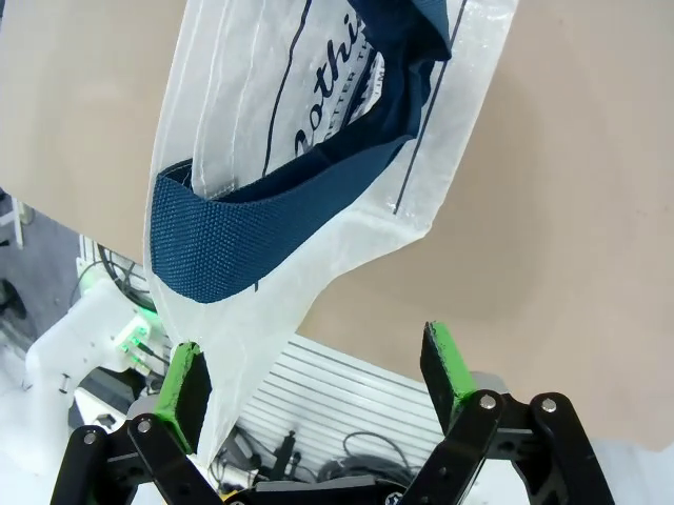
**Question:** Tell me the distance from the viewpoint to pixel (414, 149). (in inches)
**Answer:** 12.8 inches.

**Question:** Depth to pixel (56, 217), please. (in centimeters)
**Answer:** 50.5 centimeters.

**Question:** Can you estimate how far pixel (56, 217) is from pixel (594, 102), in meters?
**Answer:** 0.735 meters.

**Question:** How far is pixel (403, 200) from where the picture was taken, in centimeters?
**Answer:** 34.7 centimeters.

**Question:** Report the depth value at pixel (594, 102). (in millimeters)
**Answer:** 260 millimeters.

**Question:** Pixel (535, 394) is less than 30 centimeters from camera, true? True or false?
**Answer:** False.

